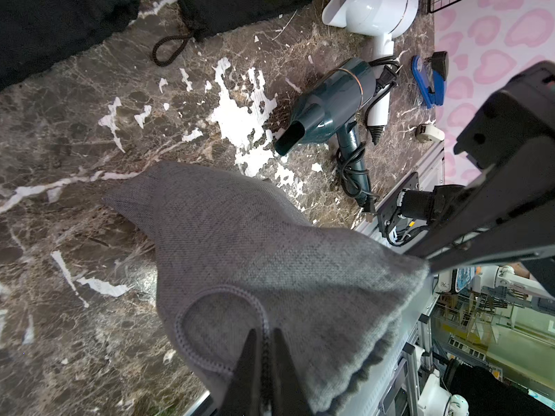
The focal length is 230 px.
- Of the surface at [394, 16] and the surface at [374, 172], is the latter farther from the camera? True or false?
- true
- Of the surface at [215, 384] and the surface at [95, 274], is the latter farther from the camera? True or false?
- true
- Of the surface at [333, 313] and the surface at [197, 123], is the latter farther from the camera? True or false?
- true
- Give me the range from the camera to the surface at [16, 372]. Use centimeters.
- 17.5 cm
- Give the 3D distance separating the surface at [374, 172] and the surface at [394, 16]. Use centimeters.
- 24.7 cm
